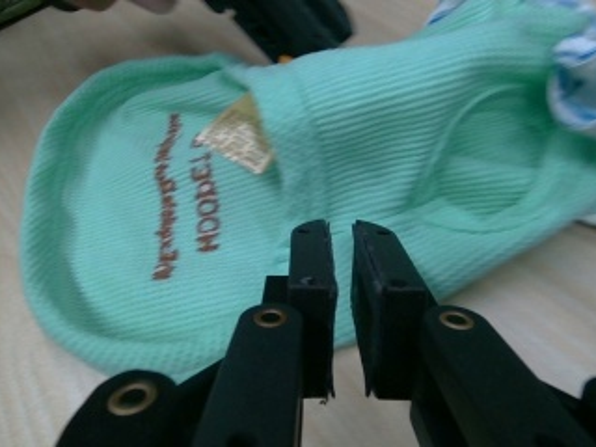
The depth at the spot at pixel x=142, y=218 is 14.9 centimetres.
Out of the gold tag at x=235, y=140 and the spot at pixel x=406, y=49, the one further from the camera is the gold tag at x=235, y=140.
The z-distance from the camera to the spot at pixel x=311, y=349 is 7.4 centimetres.
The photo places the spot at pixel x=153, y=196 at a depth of 15.2 centimetres.
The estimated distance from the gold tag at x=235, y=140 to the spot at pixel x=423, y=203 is 6.3 centimetres.
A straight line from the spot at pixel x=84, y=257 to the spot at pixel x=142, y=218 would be 2.4 centimetres long.
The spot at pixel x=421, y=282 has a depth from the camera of 7.2 centimetres.
